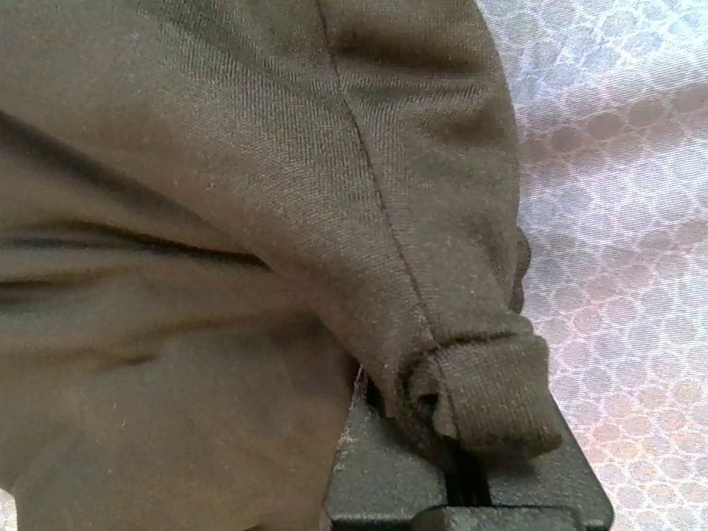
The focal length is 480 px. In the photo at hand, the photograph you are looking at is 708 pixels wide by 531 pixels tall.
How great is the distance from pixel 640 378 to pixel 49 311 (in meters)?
0.188

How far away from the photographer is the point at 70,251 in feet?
0.497

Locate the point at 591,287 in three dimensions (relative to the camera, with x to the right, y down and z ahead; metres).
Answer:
(0.073, 0.007, 0.140)

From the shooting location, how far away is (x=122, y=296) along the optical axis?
5.88 inches

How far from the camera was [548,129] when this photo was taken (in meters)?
0.137

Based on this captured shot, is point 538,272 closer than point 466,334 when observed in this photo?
No

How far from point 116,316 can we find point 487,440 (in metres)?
0.122

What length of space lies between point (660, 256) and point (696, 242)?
0.034 ft

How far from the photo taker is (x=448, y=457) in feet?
0.250

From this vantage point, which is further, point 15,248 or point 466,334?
point 15,248

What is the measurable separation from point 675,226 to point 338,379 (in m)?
0.107

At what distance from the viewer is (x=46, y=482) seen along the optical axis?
17.8 centimetres

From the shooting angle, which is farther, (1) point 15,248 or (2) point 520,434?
(1) point 15,248

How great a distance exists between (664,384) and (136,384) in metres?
0.164

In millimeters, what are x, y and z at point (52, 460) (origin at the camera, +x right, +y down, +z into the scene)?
(-106, 69, 177)

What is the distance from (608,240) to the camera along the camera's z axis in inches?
5.36

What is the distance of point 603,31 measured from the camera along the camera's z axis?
129 millimetres

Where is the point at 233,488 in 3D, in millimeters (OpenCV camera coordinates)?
(-37, 70, 152)

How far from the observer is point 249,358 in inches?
5.62

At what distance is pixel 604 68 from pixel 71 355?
0.186 m

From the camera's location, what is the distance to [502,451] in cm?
7.2
